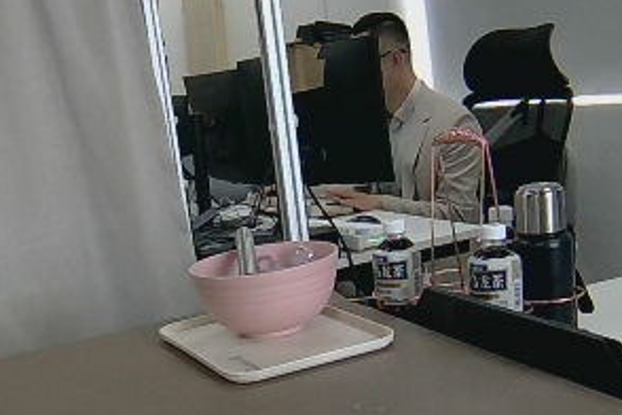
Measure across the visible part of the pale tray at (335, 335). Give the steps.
True span ~ 25.7 cm
Edge pixels: (184, 352), (393, 335)
Apparent span = sqrt((393 - 184)**2 + (352 - 335)**2) = 210 px
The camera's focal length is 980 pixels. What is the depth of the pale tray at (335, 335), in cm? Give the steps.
Depth = focal length * true span / apparent span = 980 * 25.7 / 210 = 119.9 cm
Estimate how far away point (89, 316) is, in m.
2.02
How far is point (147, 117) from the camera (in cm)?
197.6
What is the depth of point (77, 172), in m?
1.96
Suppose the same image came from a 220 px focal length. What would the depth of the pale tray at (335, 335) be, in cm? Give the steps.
Depth = focal length * true span / apparent span = 220 * 25.7 / 210 = 26.9 cm
